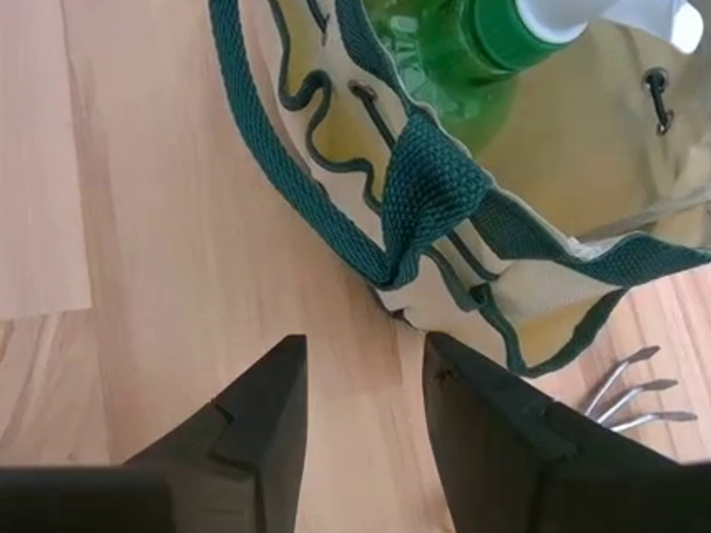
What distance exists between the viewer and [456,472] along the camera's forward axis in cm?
9.1

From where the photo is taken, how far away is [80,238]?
0.755 feet

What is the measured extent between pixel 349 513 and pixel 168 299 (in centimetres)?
12.7

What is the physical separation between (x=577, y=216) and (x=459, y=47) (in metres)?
0.087

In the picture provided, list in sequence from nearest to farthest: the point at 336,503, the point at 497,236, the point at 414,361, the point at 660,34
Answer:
the point at 497,236 < the point at 660,34 < the point at 336,503 < the point at 414,361

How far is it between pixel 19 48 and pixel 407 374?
24.2cm

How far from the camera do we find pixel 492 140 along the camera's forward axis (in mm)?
261

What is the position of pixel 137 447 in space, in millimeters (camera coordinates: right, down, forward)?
(-92, 76, 220)

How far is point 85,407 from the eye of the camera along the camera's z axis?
216 millimetres

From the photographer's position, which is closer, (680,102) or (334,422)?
(680,102)

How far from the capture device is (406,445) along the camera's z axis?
10.34 inches

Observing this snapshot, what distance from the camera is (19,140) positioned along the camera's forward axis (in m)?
0.229

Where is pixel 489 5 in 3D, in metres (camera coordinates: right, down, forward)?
(0.052, -0.102, 0.213)

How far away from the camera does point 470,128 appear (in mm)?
253

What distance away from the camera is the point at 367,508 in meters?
0.249

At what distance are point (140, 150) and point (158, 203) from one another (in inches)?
1.09

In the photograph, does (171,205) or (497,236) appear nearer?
(497,236)

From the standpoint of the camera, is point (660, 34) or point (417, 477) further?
point (417, 477)

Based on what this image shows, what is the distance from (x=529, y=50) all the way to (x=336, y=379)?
165 millimetres

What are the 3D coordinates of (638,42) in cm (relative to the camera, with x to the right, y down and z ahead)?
(11.5, -9.1, 22.5)

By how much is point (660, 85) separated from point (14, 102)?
27.5cm

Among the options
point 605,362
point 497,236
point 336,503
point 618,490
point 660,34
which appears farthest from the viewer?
point 605,362

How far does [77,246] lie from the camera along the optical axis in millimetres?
229
